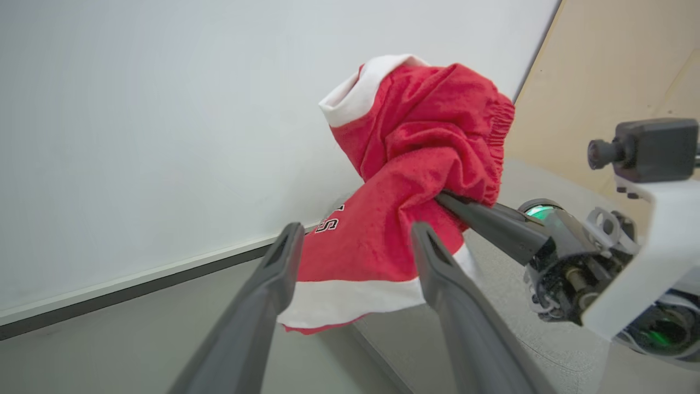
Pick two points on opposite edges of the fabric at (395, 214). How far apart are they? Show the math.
Real size ≈ 17.4 cm
Endpoints: (377, 311), (425, 63)
Apparent size = √((425 - 377)² + (311 - 63)²) = 253 px
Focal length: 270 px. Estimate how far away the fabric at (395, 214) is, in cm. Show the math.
Distance from the camera = focal length × real size / apparent size = 270 × 17.4 / 253 = 18.6 cm
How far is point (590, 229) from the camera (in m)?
0.176
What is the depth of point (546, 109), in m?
1.248
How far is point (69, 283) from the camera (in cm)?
51.3
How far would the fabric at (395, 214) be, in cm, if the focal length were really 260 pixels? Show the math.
Distance from the camera = focal length × real size / apparent size = 260 × 17.4 / 253 = 17.9 cm
